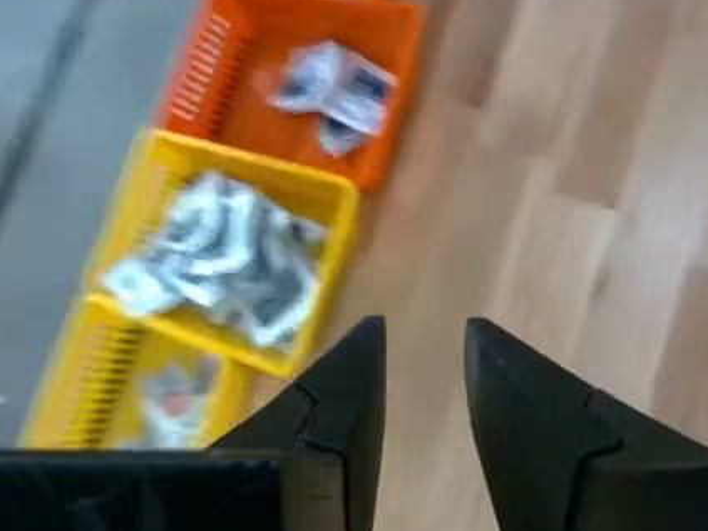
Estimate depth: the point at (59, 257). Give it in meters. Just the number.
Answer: 1.510
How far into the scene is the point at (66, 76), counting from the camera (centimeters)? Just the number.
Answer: 165.6
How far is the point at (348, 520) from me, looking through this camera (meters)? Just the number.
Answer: 0.064
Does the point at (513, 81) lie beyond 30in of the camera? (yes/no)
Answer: No.
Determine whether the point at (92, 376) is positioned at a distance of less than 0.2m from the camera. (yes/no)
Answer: No.
